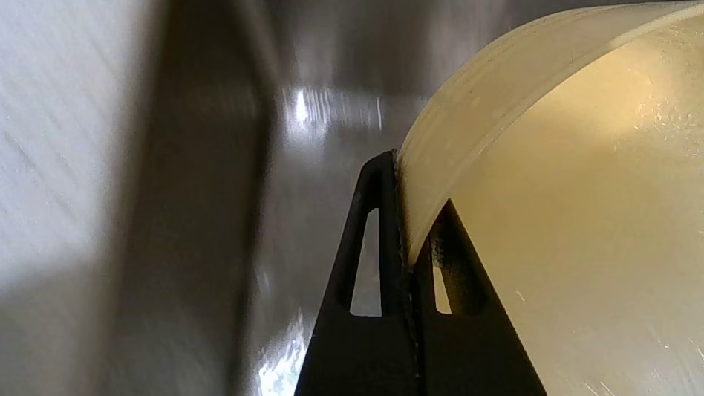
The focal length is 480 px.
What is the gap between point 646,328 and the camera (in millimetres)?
157

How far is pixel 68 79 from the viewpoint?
16.1 centimetres

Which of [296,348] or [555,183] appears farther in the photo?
[296,348]

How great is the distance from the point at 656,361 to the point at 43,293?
0.19 meters

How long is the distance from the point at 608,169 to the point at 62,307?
17.8 cm

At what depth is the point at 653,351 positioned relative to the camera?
0.512 feet

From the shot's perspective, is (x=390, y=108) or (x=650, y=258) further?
(x=390, y=108)

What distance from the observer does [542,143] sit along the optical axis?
154 millimetres

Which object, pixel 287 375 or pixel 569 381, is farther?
pixel 287 375

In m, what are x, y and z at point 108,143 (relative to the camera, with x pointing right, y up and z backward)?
(-0.080, 0.018, -0.158)

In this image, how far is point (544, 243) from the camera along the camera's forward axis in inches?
6.35

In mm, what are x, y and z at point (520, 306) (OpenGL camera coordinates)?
(56, -36, -160)

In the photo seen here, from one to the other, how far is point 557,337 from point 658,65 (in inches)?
3.51

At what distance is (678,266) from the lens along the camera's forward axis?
15.6 centimetres

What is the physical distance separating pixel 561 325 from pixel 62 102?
18.1cm

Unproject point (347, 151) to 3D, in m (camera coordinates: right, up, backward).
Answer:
(-0.003, 0.037, -0.392)

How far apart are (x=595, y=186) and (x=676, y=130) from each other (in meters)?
0.03

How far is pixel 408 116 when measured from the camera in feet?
1.28

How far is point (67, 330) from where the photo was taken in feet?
0.47

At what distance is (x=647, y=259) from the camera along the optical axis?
15.8cm
